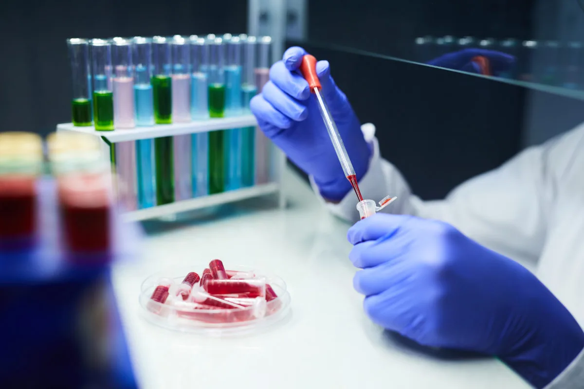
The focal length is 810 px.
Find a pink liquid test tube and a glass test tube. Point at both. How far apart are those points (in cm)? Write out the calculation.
Pink liquid test tube: at (259, 134), depth ≈ 76.6 cm
Glass test tube: at (143, 119), depth ≈ 68.6 cm
Gap across the image ≈ 9.5 cm
Depth gap = 76.6 − 68.6 = 8.0 cm
Total distance = √(gap across the image² + depth gap²) = √(9.5² + 8.0²) = 12.4 cm
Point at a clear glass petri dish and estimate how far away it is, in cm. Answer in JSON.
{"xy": [215, 315], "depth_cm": 55.0}
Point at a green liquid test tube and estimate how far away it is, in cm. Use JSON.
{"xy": [216, 113], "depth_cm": 73.1}
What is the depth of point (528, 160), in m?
0.808
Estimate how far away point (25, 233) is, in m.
0.564
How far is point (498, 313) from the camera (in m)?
0.541
